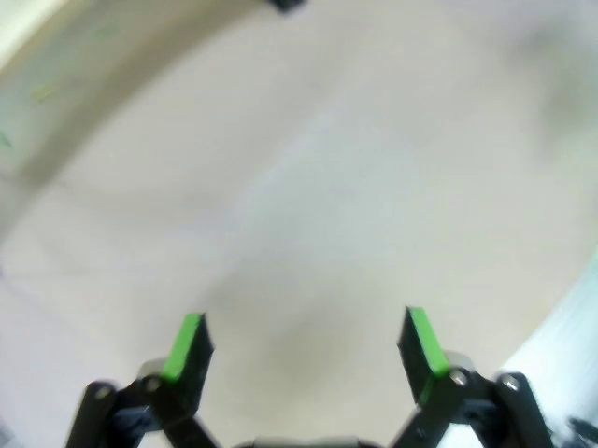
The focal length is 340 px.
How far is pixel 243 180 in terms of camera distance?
0.278 metres

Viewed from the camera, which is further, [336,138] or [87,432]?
[336,138]

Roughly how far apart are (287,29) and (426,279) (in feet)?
0.865

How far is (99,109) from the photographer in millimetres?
266

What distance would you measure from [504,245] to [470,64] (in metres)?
0.187

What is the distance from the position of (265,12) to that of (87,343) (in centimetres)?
36.0

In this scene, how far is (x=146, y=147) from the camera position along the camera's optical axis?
271 mm

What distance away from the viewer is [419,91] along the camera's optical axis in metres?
0.286

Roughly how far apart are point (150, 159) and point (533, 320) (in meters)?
0.422

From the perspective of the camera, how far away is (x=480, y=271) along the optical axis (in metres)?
0.295

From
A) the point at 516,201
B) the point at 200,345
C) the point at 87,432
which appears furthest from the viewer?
the point at 516,201

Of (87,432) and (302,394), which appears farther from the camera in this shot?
(302,394)

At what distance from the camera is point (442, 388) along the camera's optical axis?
0.085 m

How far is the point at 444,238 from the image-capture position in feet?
0.956

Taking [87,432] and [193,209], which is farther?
[193,209]

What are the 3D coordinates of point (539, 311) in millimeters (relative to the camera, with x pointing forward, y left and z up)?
(302, -268, -92)

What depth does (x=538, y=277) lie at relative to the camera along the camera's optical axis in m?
0.301

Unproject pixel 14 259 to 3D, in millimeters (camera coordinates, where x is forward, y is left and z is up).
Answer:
(262, 296, -32)

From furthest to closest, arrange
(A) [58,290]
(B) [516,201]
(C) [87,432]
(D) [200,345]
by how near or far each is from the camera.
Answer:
(B) [516,201], (A) [58,290], (D) [200,345], (C) [87,432]

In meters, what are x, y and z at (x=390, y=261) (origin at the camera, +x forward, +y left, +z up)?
(0.288, -0.080, -0.029)

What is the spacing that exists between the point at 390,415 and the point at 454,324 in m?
0.111

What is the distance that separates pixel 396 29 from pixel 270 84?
0.139 m

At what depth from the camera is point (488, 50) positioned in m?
0.290
